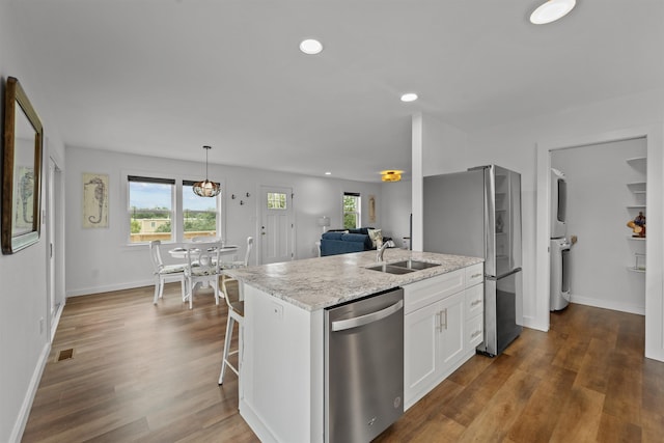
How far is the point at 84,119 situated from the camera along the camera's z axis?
3.36 metres

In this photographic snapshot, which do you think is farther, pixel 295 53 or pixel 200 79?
pixel 200 79

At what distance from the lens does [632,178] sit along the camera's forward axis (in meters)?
3.76

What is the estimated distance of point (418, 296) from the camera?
6.24 ft

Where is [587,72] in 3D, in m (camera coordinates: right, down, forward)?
(1.98, -1.16, 2.26)

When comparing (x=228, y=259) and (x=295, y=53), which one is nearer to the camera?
(x=295, y=53)

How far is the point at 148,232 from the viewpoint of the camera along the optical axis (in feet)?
17.7

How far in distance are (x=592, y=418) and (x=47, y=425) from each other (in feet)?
11.0

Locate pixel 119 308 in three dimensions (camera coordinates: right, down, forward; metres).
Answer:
(-2.91, 1.20, 4.01)

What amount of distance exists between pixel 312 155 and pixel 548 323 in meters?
4.13

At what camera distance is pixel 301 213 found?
25.3ft

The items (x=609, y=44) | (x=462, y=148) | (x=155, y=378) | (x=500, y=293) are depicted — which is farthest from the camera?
(x=462, y=148)

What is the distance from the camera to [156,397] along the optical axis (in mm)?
2043

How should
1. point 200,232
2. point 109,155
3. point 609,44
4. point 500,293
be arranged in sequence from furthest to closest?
1. point 200,232
2. point 109,155
3. point 500,293
4. point 609,44

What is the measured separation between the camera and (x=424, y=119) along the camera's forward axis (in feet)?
10.5

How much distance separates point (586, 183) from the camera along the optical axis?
410cm

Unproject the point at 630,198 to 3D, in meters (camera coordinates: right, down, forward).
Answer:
(3.87, -0.30, 3.79)

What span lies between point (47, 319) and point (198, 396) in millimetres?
1840

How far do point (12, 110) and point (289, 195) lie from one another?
238 inches

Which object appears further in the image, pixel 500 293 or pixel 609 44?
pixel 500 293

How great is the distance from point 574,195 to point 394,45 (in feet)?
12.9

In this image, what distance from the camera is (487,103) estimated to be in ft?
9.41

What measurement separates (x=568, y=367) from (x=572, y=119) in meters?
2.41
